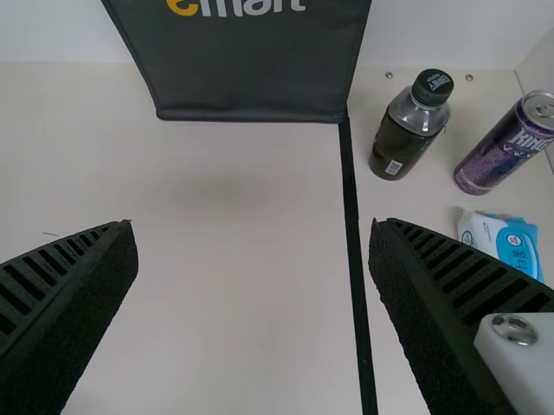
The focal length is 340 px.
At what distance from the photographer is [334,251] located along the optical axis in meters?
0.456

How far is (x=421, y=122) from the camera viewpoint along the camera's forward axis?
39.1 cm

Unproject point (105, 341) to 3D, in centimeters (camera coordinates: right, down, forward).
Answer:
(-20.8, 16.3, 40.6)

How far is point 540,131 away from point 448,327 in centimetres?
39.6

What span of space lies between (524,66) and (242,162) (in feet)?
1.682

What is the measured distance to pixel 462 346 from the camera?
62 millimetres

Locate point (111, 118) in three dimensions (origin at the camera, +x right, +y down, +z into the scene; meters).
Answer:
(-0.270, -0.143, 0.548)

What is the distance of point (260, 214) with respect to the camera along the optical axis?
1.567 ft

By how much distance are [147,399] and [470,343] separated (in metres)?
0.414

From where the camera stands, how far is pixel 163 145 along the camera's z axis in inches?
20.72

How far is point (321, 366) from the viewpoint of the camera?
396 mm

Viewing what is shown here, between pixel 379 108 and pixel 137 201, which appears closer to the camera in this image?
pixel 137 201

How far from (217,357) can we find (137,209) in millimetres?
231

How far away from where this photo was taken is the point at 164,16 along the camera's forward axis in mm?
388

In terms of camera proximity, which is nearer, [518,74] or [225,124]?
[225,124]

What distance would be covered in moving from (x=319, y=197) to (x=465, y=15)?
1.180 feet

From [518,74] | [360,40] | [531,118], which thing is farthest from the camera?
[518,74]

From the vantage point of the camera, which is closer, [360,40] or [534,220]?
[360,40]

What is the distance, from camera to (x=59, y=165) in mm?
510

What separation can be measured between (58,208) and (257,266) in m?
0.298

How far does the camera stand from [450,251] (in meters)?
0.090

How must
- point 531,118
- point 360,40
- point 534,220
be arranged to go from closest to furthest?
1. point 531,118
2. point 360,40
3. point 534,220

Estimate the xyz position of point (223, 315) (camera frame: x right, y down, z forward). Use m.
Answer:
(-0.067, 0.134, 0.420)
